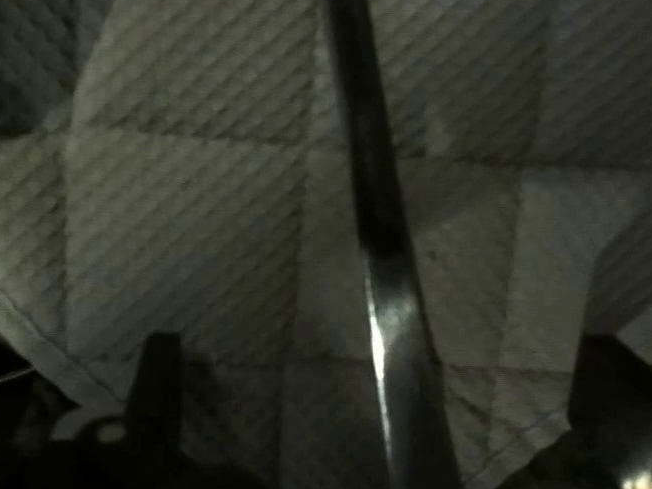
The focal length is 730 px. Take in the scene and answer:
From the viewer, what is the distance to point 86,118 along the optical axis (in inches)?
5.89

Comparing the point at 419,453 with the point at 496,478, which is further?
the point at 496,478

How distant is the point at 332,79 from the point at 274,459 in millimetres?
89

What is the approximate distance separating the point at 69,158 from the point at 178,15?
3.7 centimetres

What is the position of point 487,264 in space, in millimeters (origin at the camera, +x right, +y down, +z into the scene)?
(37, 5, 176)

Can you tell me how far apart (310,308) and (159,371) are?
0.046 m

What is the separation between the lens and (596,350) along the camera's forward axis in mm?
158

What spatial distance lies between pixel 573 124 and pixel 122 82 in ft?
0.321

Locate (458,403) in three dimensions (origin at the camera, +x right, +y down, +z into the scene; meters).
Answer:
(0.032, 0.039, 0.181)

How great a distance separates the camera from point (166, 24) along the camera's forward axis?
0.487ft

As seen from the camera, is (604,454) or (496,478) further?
(496,478)

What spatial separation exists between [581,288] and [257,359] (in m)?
0.078

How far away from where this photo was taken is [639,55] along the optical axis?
169mm

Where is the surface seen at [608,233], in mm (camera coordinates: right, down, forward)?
(64, -2, 179)

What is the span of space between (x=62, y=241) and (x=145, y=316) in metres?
0.024

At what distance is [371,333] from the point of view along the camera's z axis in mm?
170

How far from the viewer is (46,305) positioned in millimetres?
155

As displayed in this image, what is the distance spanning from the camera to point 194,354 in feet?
0.539

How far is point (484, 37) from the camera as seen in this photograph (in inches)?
6.38

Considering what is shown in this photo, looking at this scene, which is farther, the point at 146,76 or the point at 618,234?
the point at 618,234

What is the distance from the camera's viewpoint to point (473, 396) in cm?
18.2
